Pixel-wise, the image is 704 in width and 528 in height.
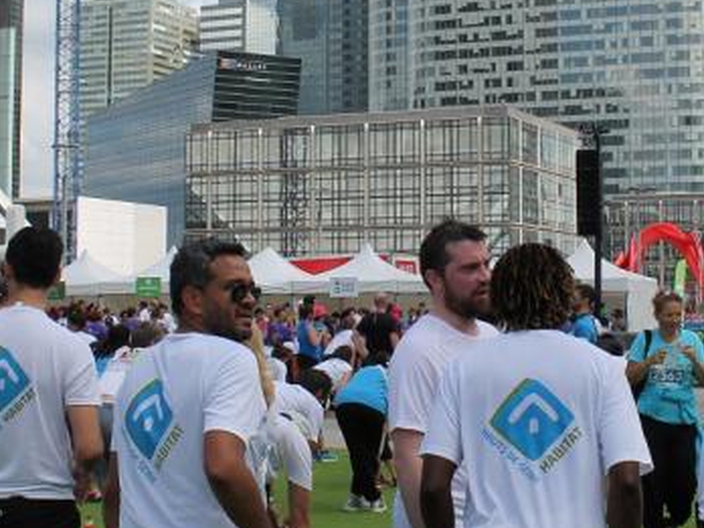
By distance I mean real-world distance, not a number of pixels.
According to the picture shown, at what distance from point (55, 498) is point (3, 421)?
0.33 m

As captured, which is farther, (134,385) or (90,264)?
(90,264)

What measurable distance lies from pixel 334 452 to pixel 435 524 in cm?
1357

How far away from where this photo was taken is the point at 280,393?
9434 millimetres

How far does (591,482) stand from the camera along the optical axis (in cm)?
365

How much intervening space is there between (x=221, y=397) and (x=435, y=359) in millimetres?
897

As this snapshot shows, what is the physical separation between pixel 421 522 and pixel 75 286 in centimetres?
3798

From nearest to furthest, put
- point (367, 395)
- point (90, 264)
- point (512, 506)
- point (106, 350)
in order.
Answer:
point (512, 506) < point (367, 395) < point (106, 350) < point (90, 264)

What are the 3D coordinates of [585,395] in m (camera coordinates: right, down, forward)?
(0.63, 0.36, 3.66)

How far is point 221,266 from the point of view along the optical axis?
4.06m

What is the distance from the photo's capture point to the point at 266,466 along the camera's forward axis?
5.20m

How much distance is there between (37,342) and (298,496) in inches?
44.6

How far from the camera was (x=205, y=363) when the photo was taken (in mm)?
3889

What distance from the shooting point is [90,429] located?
488cm

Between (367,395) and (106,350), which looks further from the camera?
(106,350)

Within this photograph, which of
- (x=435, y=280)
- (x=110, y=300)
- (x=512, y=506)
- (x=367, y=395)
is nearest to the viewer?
(x=512, y=506)

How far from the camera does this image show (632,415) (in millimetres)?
3712

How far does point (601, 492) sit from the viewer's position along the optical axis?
12.0ft

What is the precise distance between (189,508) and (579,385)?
46.5 inches

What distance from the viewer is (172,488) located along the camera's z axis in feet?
13.0

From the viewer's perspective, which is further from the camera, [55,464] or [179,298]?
[55,464]

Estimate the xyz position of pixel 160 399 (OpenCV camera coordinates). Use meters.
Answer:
(-0.56, 0.40, 3.98)

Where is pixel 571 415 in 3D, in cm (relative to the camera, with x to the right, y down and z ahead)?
(59, 41, 365)
